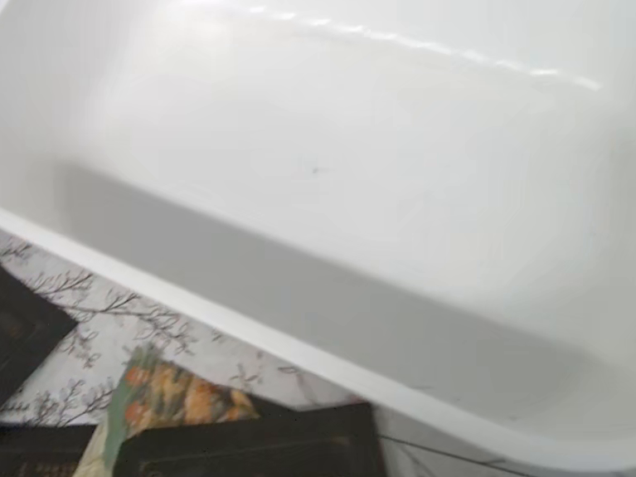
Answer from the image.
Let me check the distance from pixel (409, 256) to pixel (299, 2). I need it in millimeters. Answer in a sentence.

From pixel (409, 256) to pixel (299, 2) it is 118 mm.

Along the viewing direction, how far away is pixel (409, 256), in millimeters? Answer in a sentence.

Relative to the camera, pixel (409, 256) sits at a depth of 214 mm.

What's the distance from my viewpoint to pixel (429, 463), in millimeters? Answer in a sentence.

Pixel (429, 463) sits 190 mm from the camera.

